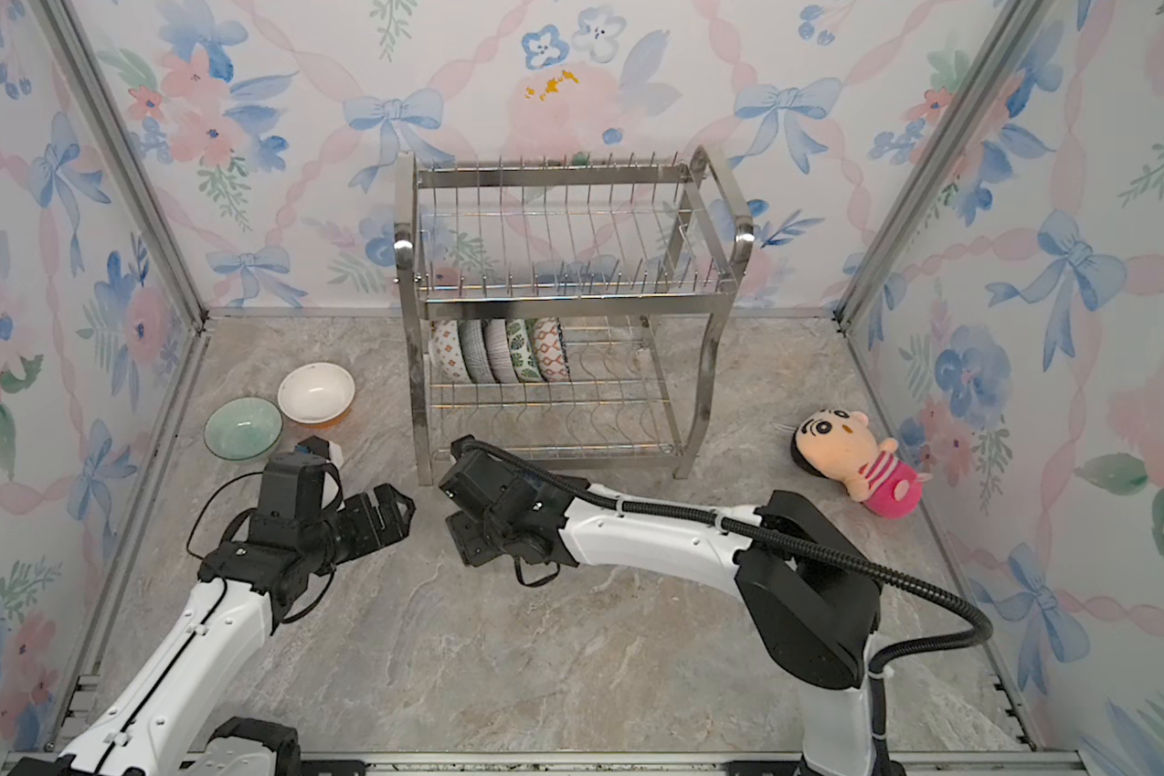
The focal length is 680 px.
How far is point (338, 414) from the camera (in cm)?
102.4
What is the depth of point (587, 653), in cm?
86.1
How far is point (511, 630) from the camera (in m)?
0.876
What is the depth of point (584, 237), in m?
1.146
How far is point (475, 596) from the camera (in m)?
0.904
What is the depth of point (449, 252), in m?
1.178
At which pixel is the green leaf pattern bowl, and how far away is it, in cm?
(522, 354), 102.0 cm
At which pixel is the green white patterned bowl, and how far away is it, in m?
(447, 338), 1.022 m
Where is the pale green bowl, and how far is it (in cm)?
(239, 429), 104.0 cm
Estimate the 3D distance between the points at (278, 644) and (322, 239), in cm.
63.7
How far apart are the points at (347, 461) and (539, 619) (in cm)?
36.8
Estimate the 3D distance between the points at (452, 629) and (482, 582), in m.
0.074
